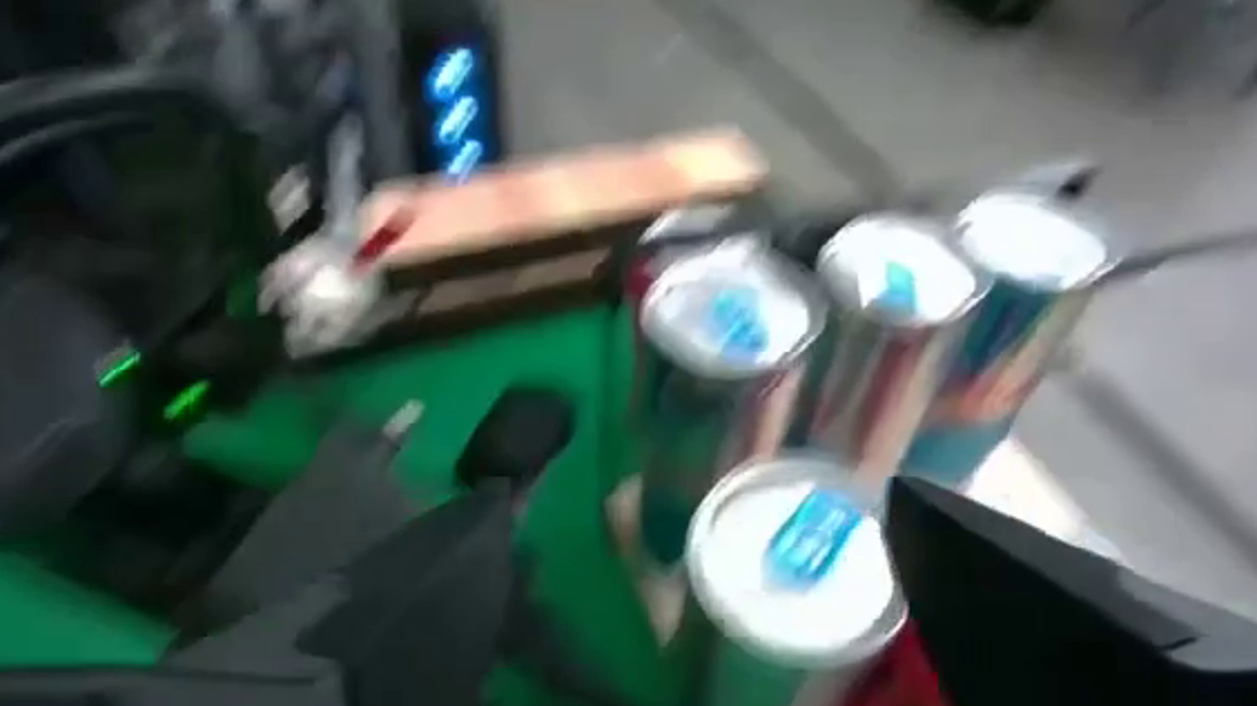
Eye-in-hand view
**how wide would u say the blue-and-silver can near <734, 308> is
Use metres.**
0.048 metres.

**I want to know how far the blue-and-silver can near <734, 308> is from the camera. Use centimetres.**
21.8 centimetres.

